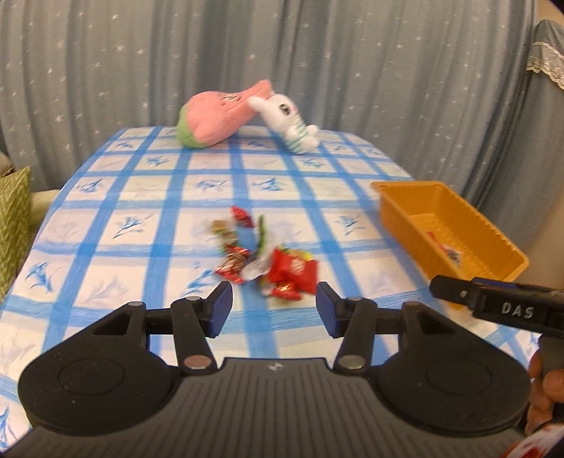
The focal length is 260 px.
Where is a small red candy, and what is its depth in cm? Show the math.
Position in the image: (241, 217)
Endpoints: (235, 205), (247, 227)
Size in pixels = sqrt((247 - 235)**2 + (227 - 205)**2) = 25 px
Real size ~ 3.6 cm
Depth = focal length * real size / size in pixels = 260 * 3.6 / 25 = 37.4 cm
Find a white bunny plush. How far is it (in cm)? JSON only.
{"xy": [279, 112], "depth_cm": 54.1}
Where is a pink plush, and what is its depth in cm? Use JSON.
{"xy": [212, 115], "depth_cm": 52.6}
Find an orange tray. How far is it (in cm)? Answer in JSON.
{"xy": [414, 209], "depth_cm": 46.6}
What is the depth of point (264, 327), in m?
0.258
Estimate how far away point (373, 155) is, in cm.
70.2
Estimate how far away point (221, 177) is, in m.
0.487
